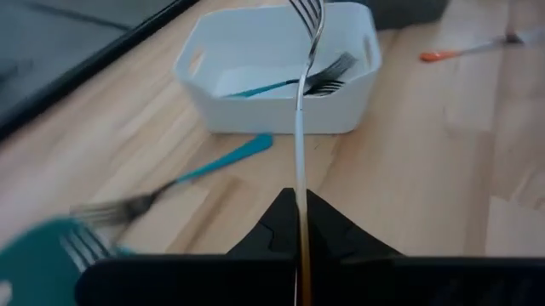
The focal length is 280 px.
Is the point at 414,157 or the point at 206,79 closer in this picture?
the point at 414,157

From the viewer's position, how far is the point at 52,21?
2444mm

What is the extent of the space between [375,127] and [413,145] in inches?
1.69

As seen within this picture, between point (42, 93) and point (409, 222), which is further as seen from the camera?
point (42, 93)

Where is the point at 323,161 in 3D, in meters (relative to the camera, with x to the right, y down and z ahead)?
(0.050, 0.006, 0.280)

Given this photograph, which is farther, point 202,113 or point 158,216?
point 202,113

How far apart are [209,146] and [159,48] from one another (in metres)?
0.251

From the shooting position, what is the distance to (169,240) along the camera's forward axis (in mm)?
243

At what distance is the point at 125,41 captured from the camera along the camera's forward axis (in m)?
0.455

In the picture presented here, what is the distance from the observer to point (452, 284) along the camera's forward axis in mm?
36

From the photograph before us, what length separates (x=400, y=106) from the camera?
31.8 centimetres

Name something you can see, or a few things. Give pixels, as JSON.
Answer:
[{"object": "orange-handled fork", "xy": [300, 127]}]

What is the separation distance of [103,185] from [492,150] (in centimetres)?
39.8

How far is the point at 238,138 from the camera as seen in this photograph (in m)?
0.310

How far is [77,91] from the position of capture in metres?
0.397

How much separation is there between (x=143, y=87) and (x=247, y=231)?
0.273 metres

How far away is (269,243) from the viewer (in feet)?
0.206

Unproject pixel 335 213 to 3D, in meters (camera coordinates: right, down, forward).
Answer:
(0.018, 0.017, 0.081)
